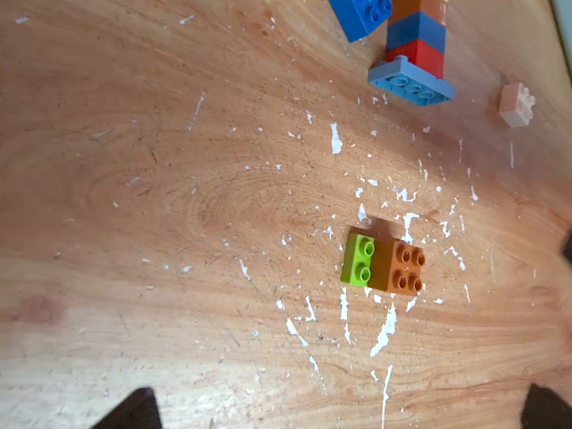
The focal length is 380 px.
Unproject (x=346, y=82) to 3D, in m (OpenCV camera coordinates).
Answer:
(0.043, -0.085, 0.253)

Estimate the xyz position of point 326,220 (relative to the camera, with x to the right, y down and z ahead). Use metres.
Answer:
(0.028, 0.003, 0.247)

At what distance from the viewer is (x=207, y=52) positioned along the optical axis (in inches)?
7.95

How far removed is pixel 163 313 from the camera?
7.71 inches

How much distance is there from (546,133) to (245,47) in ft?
1.35

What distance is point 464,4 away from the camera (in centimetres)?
32.8

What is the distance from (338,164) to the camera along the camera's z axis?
251 mm

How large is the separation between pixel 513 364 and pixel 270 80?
0.38m

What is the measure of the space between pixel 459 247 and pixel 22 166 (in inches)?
12.30

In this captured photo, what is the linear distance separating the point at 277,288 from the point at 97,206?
4.03 inches

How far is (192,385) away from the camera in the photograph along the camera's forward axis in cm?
20.5

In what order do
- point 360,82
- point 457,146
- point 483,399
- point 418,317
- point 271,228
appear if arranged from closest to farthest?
point 271,228, point 360,82, point 418,317, point 457,146, point 483,399

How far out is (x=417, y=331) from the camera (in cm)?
30.0

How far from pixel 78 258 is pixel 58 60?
7.8cm

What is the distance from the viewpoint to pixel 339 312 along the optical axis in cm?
25.5

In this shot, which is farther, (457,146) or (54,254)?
(457,146)

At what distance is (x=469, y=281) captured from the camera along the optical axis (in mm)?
339

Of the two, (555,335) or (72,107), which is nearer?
(72,107)

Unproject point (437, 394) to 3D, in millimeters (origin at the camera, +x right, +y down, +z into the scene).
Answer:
(129, 141, 315)

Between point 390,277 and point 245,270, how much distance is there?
9.4cm

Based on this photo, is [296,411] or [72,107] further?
[296,411]

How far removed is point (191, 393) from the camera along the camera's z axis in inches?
8.05

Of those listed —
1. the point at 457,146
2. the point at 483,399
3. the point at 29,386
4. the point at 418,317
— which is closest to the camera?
the point at 29,386
